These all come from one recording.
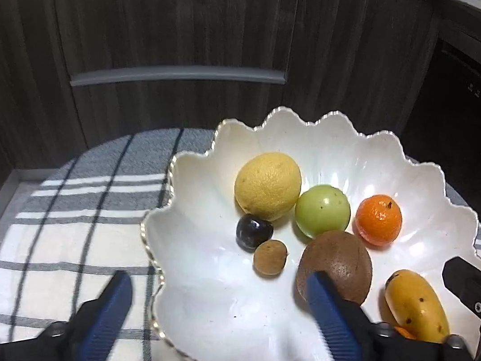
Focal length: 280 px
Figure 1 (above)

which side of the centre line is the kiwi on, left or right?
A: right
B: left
A
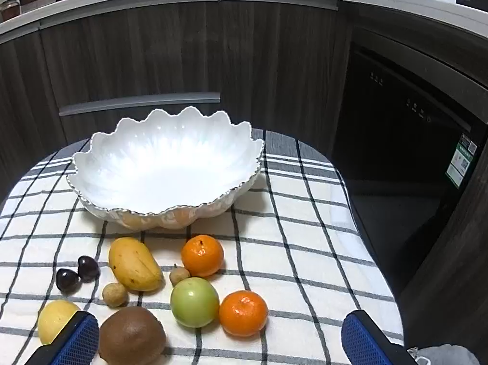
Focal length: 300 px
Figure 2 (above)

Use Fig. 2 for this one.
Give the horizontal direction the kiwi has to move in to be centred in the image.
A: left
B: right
B
